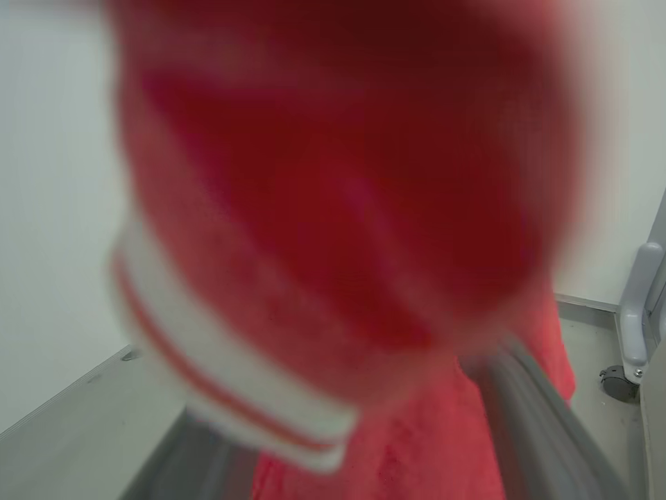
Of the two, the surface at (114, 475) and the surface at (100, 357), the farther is the surface at (100, 357).
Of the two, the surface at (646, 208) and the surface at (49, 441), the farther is the surface at (49, 441).
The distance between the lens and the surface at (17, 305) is five hundred ninety-nine millimetres.
